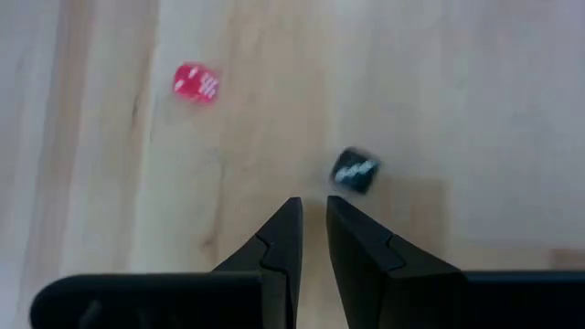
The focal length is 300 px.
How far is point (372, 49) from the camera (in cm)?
12.0
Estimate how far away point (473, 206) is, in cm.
10.2
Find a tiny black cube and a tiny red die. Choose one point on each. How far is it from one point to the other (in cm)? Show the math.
Tiny black cube: at (354, 172), depth: about 10.5 cm
Tiny red die: at (196, 86), depth: about 13.0 cm
Gap across the image: about 7.3 cm
Depth gap = 13.0 - 10.5 = 2.5 cm
Straight-line distance = sqrt(gap across the image^2 + depth gap^2) = sqrt(7.3^2 + 2.5^2) = 7.7 cm
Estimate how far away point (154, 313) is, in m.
0.037
